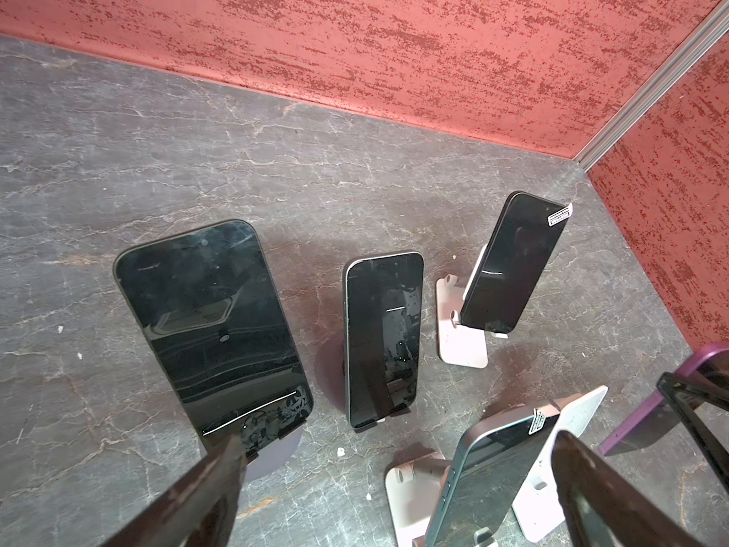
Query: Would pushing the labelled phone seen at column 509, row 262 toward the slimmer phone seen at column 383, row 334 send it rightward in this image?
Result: no
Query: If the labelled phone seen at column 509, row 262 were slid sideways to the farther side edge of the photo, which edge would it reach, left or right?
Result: left
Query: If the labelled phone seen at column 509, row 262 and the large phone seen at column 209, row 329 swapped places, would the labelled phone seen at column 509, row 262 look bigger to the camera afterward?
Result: yes
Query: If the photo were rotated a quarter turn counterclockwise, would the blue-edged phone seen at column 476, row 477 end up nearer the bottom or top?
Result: top
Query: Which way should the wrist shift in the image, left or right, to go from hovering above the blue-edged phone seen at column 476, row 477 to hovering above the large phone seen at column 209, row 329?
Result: left
